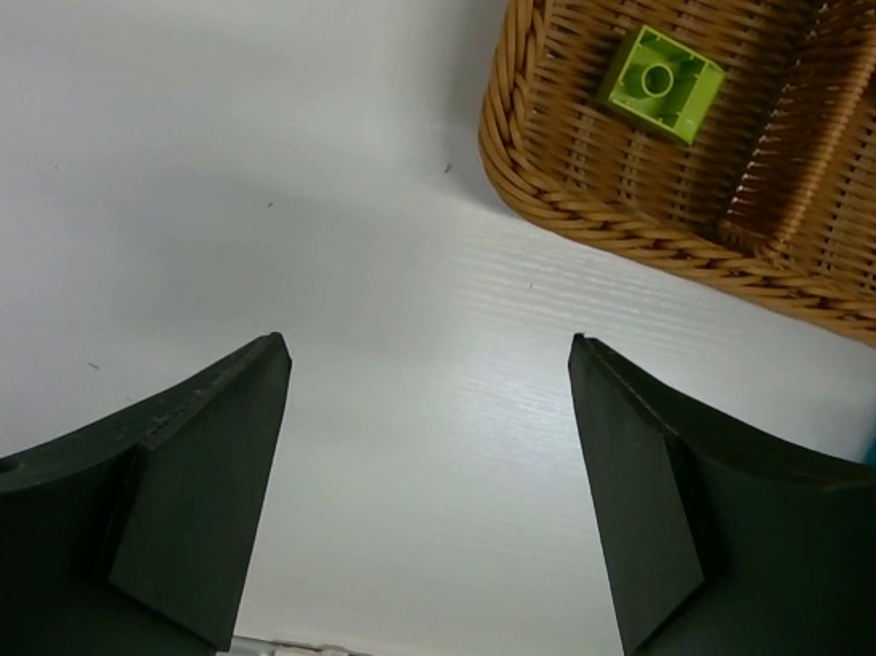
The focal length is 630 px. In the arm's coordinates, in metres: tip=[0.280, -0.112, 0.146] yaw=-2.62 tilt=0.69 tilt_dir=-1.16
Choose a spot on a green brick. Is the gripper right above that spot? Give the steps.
Green brick: pixel (658, 82)
Where the gripper would land: (409, 255)
Offset right in the picture ≈ 0.103 m
Offset up in the picture ≈ 0.075 m
Picture right, in the arm's axes = (cos(yaw), sin(yaw)) = (cos(-2.62), sin(-2.62)) = (-0.867, -0.498)
Picture up, in the arm's axes = (-sin(yaw), cos(yaw)) = (0.498, -0.867)
Move = offset right × picture right + offset up × picture up = 0.103 × (-0.867, -0.498) + 0.075 × (0.498, -0.867) = (-0.052, -0.116) m
Goal = tip + move = (0.280, -0.112) + (-0.052, -0.116) = (0.228, -0.228) m
Length of the move = √((-0.052)² + (-0.116)²) = 0.127 m
Lined up (within 0.02 m)? 0.127 ≥ 0.02, so no
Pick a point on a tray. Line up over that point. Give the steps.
Tray: pixel (828, 18)
Where the gripper would land: (409, 255)
Offset right in the picture ≈ 0.173 m
Offset up in the picture ≈ 0.101 m
Picture right, in the arm's axes = (cos(yaw), sin(yaw)) = (cos(-2.62), sin(-2.62)) = (-0.867, -0.498)
Picture up, in the arm's axes = (-sin(yaw), cos(yaw)) = (0.498, -0.867)
Move = offset right × picture right + offset up × picture up = 0.173 × (-0.867, -0.498) + 0.101 × (0.498, -0.867) = (-0.100, -0.174) m
Goal = tip + move = (0.280, -0.112) + (-0.100, -0.174) = (0.180, -0.286) m
Length of the move = √((-0.100)² + (-0.174)²) = 0.201 m
Lined up before moving (within 0.02 m)? 0.201 ≥ 0.02, so no
